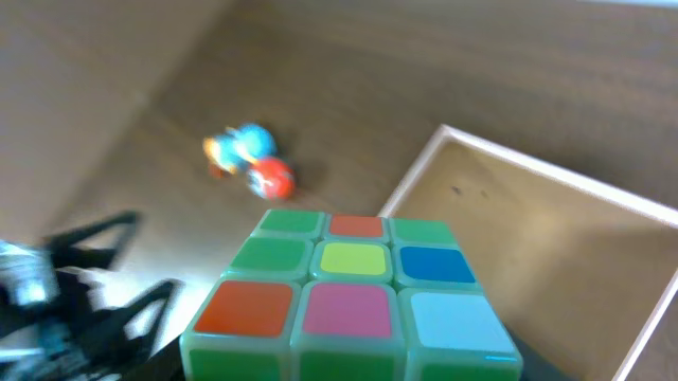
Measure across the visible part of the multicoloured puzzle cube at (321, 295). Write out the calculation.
Physical size ≈ 5.6 cm
Edge pixels: (209, 295), (483, 295)
Size in the image = 483 − 209 = 274 px
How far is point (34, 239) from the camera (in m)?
0.80
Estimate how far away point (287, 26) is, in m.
0.69
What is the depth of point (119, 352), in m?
0.26
